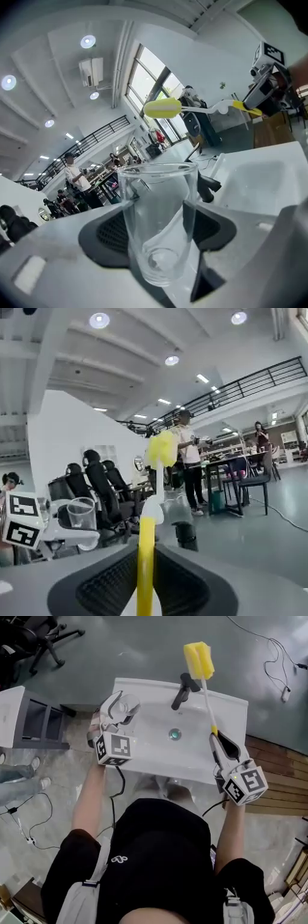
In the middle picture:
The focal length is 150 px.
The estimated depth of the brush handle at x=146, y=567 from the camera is 0.09 m.
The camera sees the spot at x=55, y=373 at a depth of 5.13 m.
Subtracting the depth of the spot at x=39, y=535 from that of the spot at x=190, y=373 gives 5.93 m.
